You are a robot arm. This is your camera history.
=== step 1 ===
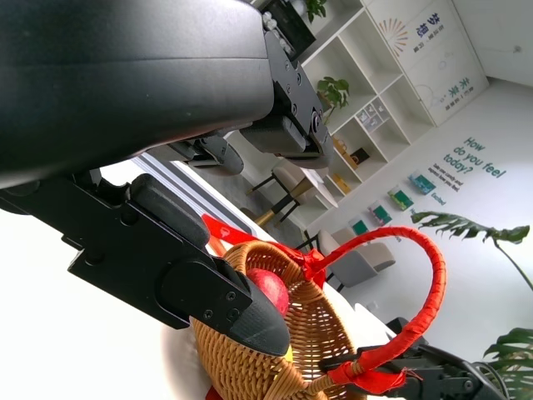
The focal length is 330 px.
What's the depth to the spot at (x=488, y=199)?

297 centimeters

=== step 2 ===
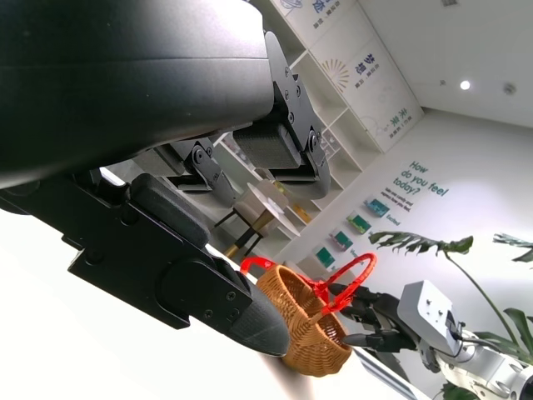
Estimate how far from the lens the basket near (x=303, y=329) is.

49 centimeters

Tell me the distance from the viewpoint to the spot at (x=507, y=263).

254 centimeters

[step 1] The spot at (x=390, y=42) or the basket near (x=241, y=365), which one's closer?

the basket near (x=241, y=365)

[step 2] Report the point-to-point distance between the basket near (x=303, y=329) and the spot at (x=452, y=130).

385 centimeters

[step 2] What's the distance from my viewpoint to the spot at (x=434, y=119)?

393 centimeters

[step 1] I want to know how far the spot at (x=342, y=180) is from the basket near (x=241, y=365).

408 centimeters

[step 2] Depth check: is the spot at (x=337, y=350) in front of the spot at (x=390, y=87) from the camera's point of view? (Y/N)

Y

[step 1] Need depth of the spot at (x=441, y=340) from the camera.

256 centimeters

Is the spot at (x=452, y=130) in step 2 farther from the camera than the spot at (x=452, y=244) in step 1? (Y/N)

Y

